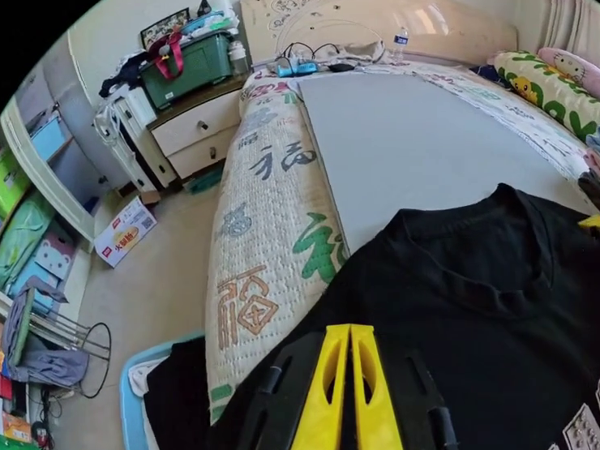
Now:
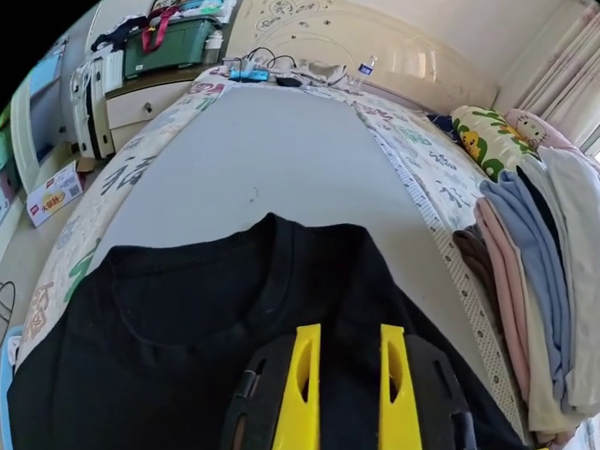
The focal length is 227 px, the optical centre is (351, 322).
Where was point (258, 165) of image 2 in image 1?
[426, 136]
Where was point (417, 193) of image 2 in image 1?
[536, 147]
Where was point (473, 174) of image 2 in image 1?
[545, 120]
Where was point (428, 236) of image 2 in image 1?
[567, 185]
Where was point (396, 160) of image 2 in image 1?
[498, 119]
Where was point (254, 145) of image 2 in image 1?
[400, 120]
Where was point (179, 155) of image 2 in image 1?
[338, 133]
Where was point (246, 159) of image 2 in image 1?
[411, 131]
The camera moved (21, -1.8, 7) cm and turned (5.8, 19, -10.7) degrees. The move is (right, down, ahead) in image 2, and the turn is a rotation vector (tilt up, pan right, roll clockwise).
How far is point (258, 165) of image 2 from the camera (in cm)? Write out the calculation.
In image 1: (426, 136)
Lens distortion: too large to triangulate
Depth by eye ≈ 27.7 cm
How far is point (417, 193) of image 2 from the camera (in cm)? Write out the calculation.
In image 1: (536, 147)
Lens distortion: too large to triangulate
Depth by eye ≈ 39.5 cm
